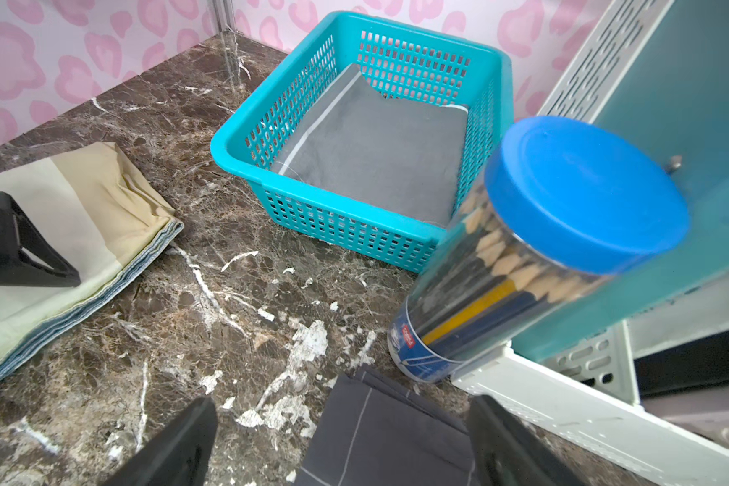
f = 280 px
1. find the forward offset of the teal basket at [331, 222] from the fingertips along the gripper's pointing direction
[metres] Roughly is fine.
0.19m
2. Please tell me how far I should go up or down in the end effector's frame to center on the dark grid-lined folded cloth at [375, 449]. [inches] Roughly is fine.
Down 5in
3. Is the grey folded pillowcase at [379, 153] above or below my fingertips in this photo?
Above
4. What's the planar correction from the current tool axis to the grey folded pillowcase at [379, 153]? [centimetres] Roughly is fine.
Right 5cm, up 3cm
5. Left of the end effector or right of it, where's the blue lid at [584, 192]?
Right
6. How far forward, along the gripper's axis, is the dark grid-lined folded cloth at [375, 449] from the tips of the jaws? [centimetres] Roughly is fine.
7cm
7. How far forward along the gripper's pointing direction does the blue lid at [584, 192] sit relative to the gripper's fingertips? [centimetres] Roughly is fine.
4cm
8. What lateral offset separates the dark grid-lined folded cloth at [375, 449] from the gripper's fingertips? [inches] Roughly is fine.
Right 1in
